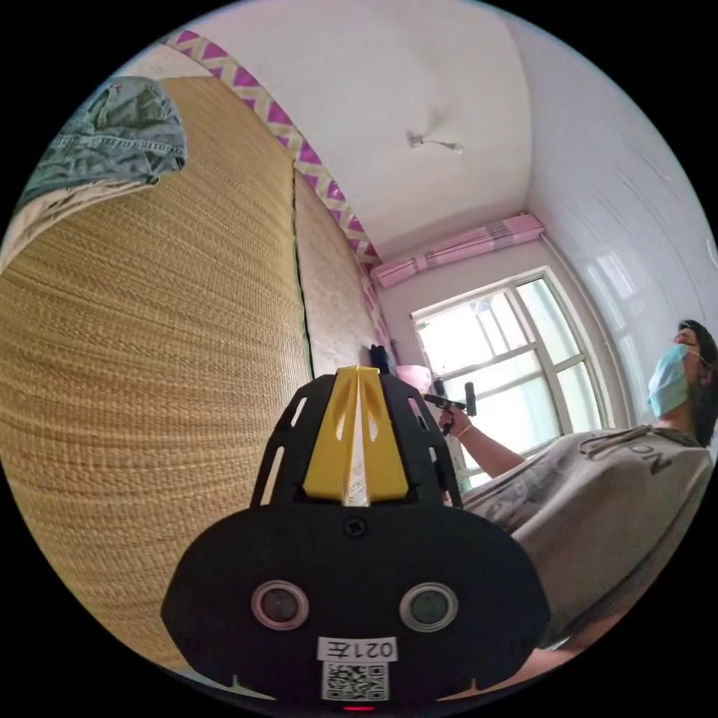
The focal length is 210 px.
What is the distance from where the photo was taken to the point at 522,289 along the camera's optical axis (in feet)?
7.09

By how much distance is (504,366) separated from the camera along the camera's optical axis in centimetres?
206.7

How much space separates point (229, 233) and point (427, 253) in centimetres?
241.7

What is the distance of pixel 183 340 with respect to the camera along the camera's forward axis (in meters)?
0.27

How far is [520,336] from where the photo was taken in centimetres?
207.5

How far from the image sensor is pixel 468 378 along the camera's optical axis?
2.19 metres

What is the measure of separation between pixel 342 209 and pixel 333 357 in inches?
72.74

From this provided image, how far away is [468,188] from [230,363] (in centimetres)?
273.5

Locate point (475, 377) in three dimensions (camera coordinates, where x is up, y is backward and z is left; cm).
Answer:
(-13.2, -217.5, -128.5)

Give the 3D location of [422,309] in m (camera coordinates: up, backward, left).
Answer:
(0.671, -2.406, -0.737)

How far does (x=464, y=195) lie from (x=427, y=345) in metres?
1.85

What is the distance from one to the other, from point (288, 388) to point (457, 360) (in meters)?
2.27

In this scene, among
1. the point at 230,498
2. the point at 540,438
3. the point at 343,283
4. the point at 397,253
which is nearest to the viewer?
the point at 230,498

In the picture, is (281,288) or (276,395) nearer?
(276,395)

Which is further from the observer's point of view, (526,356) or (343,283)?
(526,356)

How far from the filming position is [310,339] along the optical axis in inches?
26.35

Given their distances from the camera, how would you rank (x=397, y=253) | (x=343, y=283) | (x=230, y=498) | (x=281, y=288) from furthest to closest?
(x=397, y=253)
(x=343, y=283)
(x=281, y=288)
(x=230, y=498)

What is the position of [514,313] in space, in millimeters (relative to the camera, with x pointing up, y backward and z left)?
(643, -2137, -1884)

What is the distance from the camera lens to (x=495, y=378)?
2094 millimetres

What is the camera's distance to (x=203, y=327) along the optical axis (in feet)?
1.01

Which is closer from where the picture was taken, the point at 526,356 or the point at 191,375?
the point at 191,375

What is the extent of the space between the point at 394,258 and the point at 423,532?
303.8 centimetres

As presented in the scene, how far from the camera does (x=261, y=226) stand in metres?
0.57
